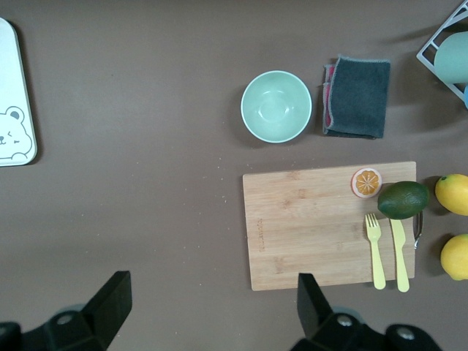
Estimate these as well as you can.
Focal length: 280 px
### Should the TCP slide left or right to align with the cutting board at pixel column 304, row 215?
I'm going with right.

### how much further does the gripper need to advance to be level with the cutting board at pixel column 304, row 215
That'd be 14.7 in.

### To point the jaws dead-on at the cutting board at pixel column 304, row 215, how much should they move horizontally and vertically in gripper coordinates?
It's 5.8 in right and 2.3 in down.

